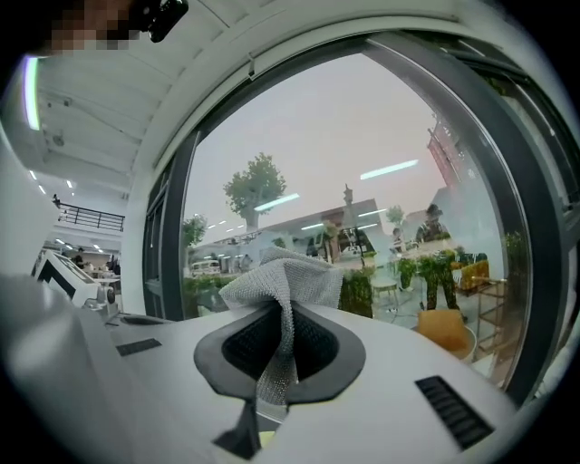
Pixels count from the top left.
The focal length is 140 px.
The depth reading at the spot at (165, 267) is 0.651 metres.
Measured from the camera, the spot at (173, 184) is 0.785 metres away.
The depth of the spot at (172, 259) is 0.705 metres.
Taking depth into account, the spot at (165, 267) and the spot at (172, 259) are 0.071 metres apart.
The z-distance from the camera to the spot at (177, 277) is 0.702 metres.
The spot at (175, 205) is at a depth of 0.784 metres.
